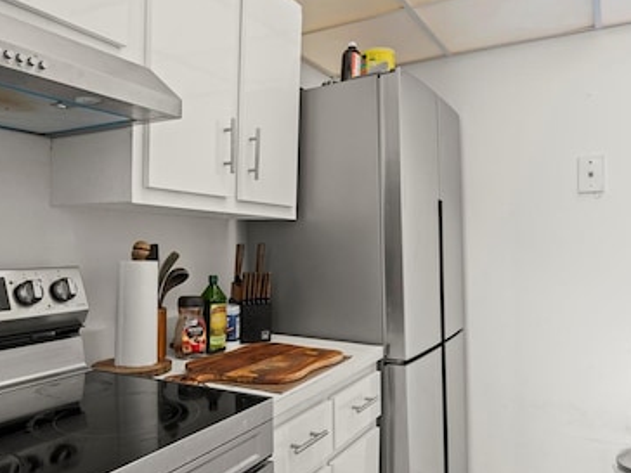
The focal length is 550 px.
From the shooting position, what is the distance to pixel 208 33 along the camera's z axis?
62.8 inches

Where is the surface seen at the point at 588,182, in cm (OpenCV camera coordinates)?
(121, -24, 260)

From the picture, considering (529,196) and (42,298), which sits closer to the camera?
(42,298)

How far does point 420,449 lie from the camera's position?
80.7 inches

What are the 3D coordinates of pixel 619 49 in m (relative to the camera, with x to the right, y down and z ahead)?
(1.32, -0.82, 2.58)

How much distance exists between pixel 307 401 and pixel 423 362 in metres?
0.79

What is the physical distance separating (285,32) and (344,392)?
127cm

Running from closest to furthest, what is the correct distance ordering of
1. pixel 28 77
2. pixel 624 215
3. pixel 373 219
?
1. pixel 28 77
2. pixel 373 219
3. pixel 624 215

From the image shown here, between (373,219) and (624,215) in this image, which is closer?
(373,219)

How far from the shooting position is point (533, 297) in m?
2.70

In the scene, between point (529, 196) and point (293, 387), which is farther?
point (529, 196)

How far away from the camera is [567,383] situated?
262 centimetres

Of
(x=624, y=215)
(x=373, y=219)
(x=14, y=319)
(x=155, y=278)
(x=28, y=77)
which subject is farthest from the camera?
(x=624, y=215)

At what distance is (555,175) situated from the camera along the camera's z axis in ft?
8.79

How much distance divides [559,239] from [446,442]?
1065mm

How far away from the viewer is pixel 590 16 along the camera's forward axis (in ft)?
8.07

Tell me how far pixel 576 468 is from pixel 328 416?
63.9 inches

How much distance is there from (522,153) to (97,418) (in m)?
2.32

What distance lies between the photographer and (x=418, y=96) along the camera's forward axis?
2.17 meters

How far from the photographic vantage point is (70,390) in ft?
4.12

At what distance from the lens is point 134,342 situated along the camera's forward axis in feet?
4.77

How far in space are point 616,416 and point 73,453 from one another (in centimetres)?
242

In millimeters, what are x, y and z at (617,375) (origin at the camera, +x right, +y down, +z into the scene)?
(1313, 611, 2537)
